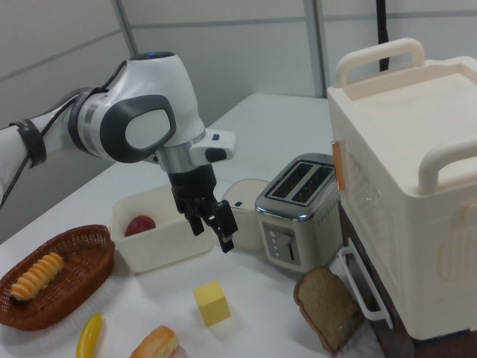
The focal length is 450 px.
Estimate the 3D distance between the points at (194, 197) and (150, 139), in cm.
14.8
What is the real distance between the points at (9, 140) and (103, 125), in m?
0.13
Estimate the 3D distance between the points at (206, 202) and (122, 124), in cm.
21.2
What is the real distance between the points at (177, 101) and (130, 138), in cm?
9.6
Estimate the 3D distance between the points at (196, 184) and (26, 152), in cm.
25.1
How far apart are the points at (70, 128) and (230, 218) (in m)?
0.28
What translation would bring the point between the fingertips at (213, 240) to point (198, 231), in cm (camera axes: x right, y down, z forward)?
-3.0, -1.3, 2.9
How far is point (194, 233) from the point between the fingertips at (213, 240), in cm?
4.5
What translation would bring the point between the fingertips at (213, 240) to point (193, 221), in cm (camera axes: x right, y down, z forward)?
-3.8, -3.2, 1.6
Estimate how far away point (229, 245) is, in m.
0.77
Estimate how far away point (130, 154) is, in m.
0.62
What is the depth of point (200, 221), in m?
0.85
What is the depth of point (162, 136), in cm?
63.4
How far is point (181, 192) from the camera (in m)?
0.74
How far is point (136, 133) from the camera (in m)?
0.61
